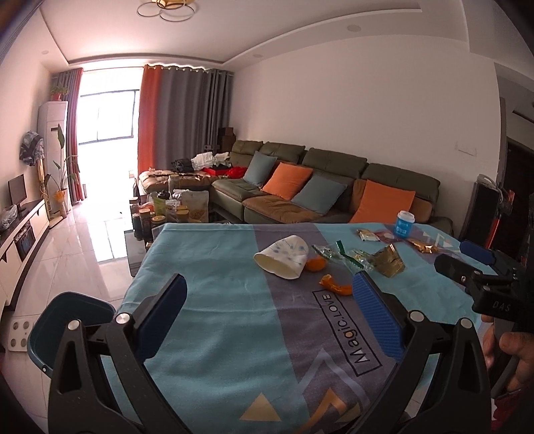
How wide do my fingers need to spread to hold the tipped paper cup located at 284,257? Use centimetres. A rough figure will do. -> 8 cm
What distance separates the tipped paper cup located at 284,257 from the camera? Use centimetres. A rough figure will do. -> 34 cm
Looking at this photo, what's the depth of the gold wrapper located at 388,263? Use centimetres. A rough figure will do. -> 33 cm
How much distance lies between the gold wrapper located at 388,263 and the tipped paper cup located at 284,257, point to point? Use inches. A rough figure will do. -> 8 in
